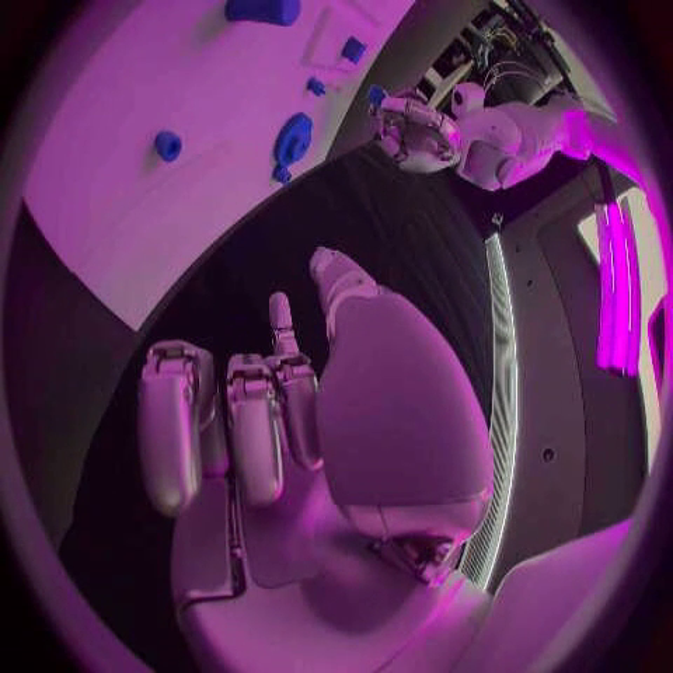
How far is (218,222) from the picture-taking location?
0.190 meters

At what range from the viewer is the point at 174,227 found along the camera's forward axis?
129 mm

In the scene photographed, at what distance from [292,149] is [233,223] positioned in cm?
11.0

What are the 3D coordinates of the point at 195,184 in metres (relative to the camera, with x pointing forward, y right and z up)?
(0.121, -0.118, 0.107)

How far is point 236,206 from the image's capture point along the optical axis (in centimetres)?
20.3

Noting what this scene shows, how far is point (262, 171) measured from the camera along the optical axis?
0.197 metres

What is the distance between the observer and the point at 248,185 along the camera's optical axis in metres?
0.194

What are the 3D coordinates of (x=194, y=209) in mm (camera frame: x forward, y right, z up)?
(140, -132, 98)

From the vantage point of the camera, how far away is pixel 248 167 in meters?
0.170

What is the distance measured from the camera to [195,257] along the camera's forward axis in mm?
190

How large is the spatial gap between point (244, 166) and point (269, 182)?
72mm

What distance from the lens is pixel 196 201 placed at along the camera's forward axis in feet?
0.446

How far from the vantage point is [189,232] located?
0.505ft

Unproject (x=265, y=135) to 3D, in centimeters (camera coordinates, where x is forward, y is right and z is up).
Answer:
(15.2, -6.9, 17.1)

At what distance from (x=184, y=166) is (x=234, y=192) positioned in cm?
8.8
